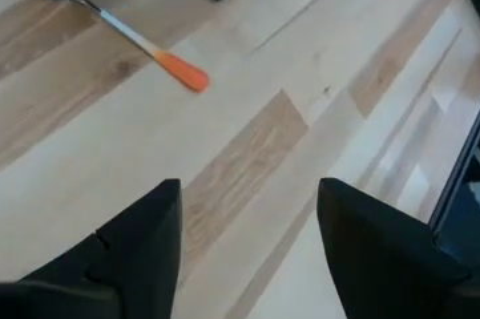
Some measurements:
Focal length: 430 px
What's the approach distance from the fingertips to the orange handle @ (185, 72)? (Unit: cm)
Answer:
23.3 centimeters
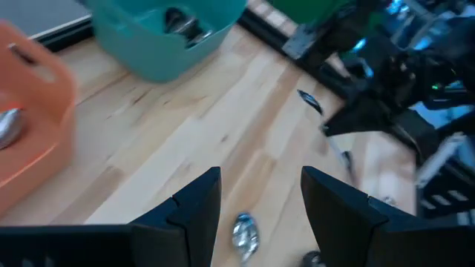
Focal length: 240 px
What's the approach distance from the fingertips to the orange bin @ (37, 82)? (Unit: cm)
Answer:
18.3 centimeters
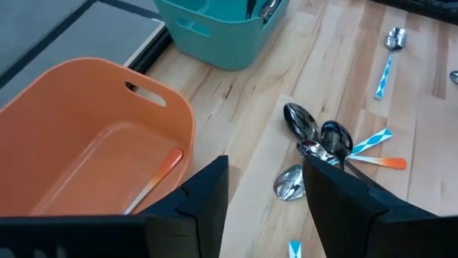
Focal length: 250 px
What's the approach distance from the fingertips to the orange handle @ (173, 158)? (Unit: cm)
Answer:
21.1 centimeters
